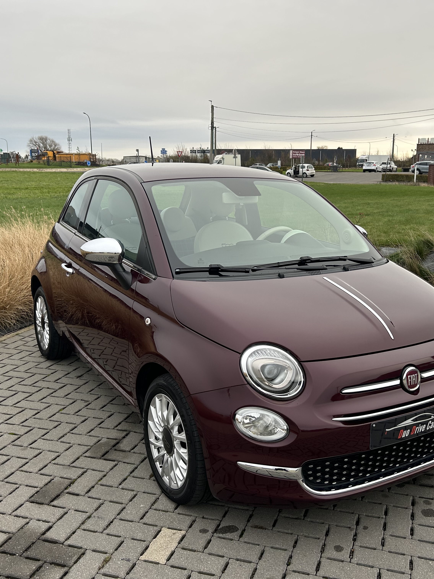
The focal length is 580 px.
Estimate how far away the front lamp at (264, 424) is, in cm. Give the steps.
Endpoints: (234, 417), (288, 432)
Physical size: about 21.2 cm
Apparent size = sqrt((288 - 234)^2 + (432 - 417)^2) = 56 px
Depth = focal length * physical size / apparent size = 580 * 21.2 / 56 = 219.6 cm
